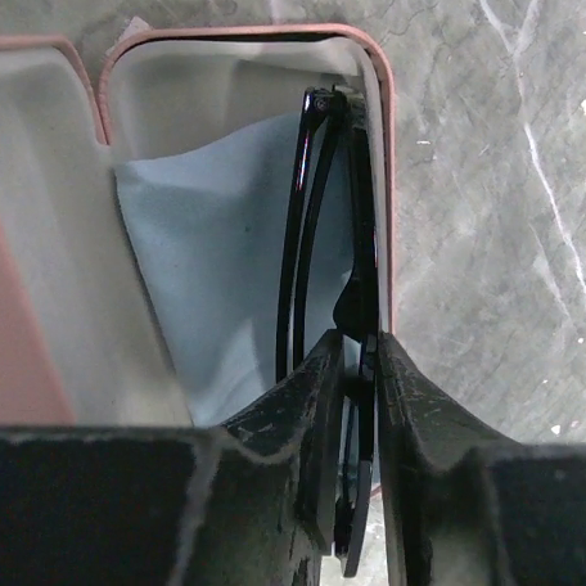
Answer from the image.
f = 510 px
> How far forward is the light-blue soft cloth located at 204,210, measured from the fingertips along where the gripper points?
Around 2.3 centimeters to go.
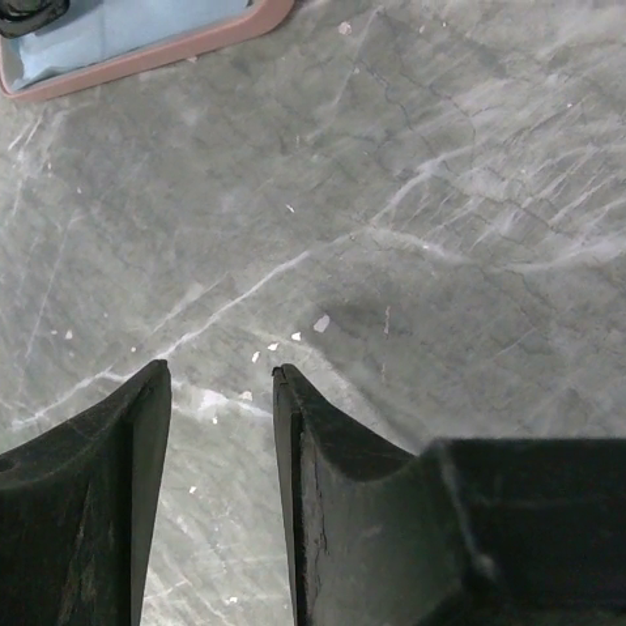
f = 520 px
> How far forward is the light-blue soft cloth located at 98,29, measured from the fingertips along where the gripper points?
Around 14.8 centimeters to go.
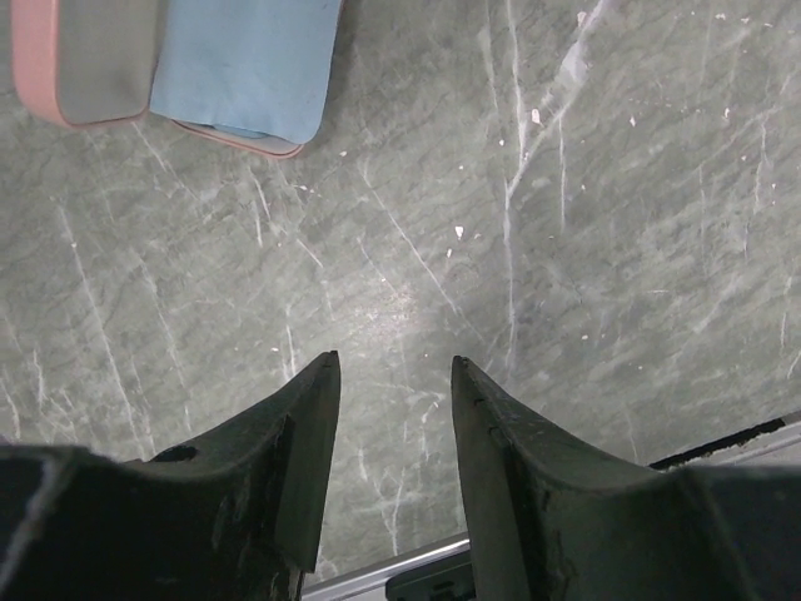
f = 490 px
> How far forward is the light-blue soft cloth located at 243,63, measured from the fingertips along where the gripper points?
Around 14.6 centimeters to go.
